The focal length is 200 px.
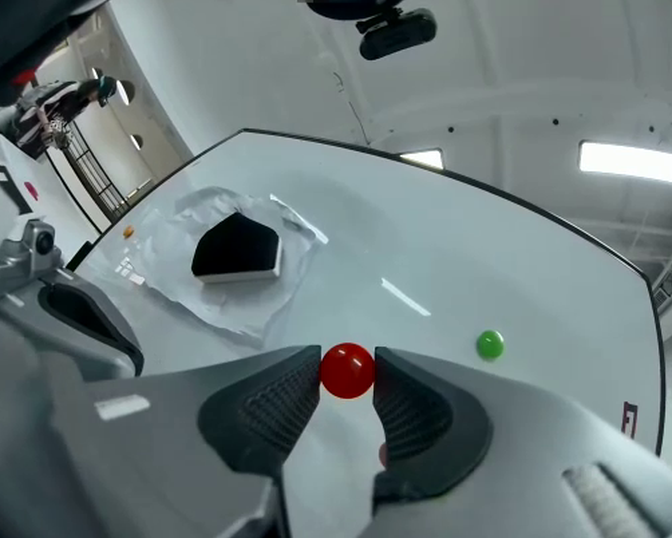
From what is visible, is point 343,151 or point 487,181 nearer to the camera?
point 343,151

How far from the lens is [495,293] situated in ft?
0.68

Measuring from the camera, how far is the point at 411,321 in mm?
204

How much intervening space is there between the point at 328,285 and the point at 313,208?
139 millimetres

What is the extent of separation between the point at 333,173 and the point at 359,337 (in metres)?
0.30

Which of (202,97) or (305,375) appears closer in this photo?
(305,375)

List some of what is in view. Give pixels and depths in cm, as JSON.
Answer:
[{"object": "red magnet", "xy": [347, 370], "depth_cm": 10.7}]

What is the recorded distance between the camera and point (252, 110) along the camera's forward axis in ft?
5.97

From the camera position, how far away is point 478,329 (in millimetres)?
189

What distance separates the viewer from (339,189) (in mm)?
330

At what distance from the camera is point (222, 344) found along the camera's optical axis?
0.677 ft

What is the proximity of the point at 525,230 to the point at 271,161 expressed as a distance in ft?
1.70

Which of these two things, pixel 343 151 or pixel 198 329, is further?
pixel 343 151

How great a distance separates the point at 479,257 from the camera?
0.23 metres

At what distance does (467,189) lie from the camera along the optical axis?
0.31 meters

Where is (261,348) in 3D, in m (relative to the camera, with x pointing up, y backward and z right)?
(-0.084, -0.202, -0.078)

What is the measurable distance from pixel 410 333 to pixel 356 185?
10.08 inches

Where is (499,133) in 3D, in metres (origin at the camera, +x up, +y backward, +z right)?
(1.345, -1.404, 1.658)
